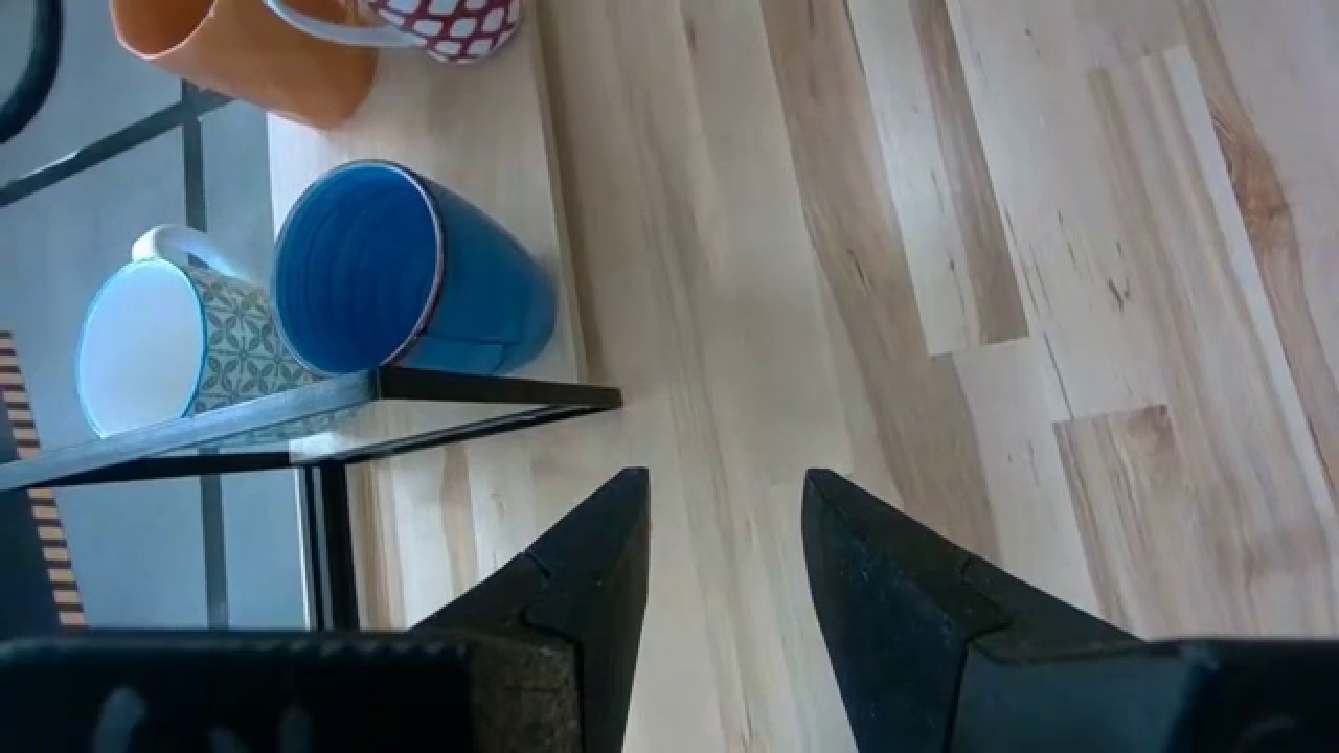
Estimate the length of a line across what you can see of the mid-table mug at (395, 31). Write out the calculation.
Actual size: about 10.4 cm
Endpoints: (304, 31), (515, 31)
Size in the image = 515 - 304 = 211 px
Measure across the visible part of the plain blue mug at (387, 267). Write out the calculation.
Actual size: about 10.9 cm
Endpoints: (276, 269), (538, 266)
Size in the image = sqrt((538 - 276)^2 + (269 - 266)^2) = 262 px
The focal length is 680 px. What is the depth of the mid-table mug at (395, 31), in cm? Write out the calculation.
Depth = focal length * actual size / size in the image = 680 * 10.4 / 211 = 33.5 cm
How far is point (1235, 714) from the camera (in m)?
0.037
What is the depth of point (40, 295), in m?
1.983
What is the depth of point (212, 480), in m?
1.663
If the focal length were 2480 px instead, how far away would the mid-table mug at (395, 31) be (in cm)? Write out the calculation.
Depth = focal length * actual size / size in the image = 2480 * 10.4 / 211 = 122.2 cm
